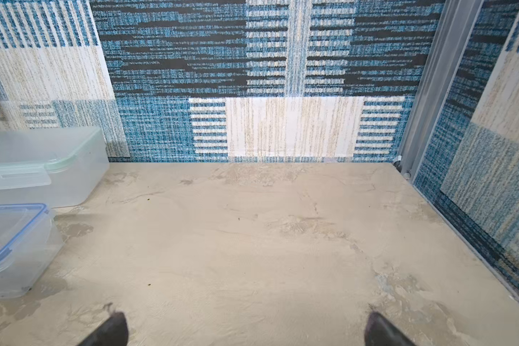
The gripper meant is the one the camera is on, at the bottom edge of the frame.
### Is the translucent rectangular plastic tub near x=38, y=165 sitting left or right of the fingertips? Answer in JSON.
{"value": "left"}

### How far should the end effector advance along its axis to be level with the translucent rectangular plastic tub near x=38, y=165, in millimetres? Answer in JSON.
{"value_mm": 238}

